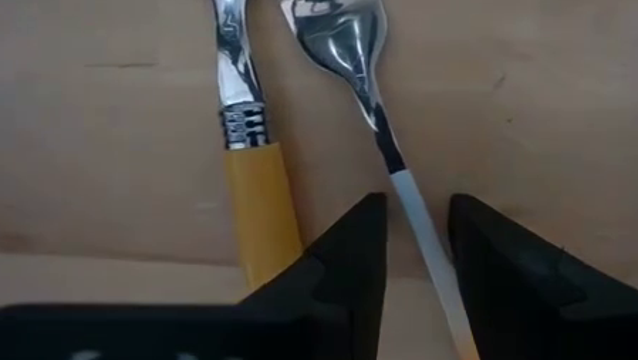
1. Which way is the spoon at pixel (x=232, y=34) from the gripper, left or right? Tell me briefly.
Left, as far as I can tell.
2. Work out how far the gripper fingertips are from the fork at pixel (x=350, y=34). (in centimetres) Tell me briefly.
Approximately 4.6 centimeters.
